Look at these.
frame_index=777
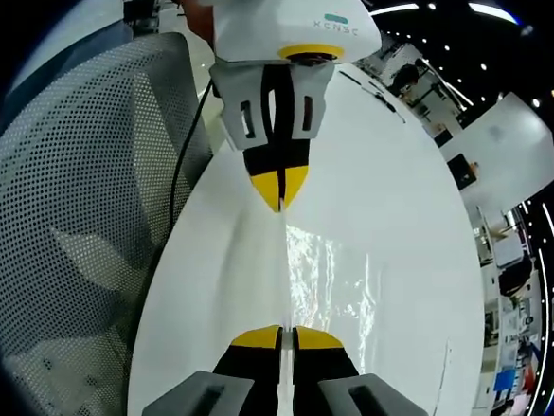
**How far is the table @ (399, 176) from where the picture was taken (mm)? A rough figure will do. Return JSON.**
{"result_mm": 441}

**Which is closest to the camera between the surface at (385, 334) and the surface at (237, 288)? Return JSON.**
{"result": "surface at (237, 288)"}

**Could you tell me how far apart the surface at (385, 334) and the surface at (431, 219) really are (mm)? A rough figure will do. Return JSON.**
{"result_mm": 389}

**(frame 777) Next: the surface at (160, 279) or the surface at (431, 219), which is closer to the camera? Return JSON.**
{"result": "surface at (160, 279)"}

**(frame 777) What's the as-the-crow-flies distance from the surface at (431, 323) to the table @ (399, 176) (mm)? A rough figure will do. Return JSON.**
{"result_mm": 363}

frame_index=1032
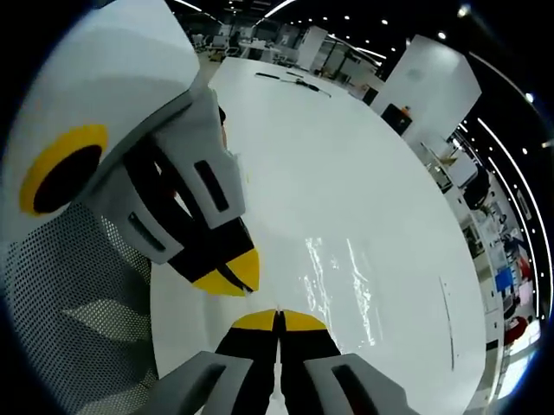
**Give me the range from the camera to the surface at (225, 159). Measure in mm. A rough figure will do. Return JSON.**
{"result_mm": 72}

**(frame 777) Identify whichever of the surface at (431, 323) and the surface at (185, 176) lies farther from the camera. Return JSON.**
{"result": "surface at (431, 323)"}

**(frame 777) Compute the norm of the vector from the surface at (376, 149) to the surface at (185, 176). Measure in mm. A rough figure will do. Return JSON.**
{"result_mm": 446}

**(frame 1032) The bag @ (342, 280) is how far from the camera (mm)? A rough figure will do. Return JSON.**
{"result_mm": 234}

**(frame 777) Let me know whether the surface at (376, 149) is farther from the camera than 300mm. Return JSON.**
{"result": true}

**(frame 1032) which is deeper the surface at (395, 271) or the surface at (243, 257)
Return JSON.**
{"result": "surface at (395, 271)"}

